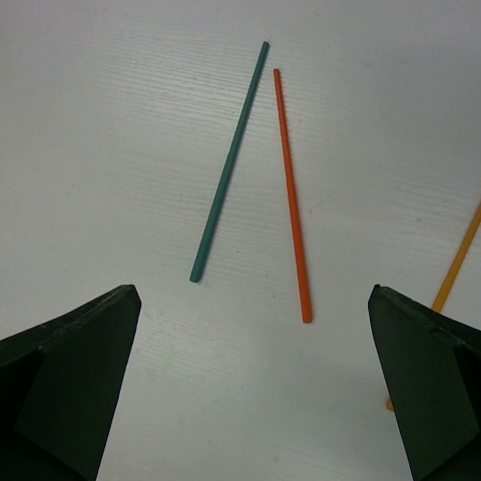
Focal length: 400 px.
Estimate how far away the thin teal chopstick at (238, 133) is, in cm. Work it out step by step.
Actual span ≈ 18.7 cm
Endpoints: (194, 282), (266, 42)
Apparent span = √((266 - 194)² + (282 - 42)²) = 251 px
Distance = focal length × actual span / apparent span = 400 × 18.7 / 251 = 29.8 cm
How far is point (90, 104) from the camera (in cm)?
32.3
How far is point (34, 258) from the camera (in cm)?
34.5
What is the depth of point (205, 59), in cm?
29.9
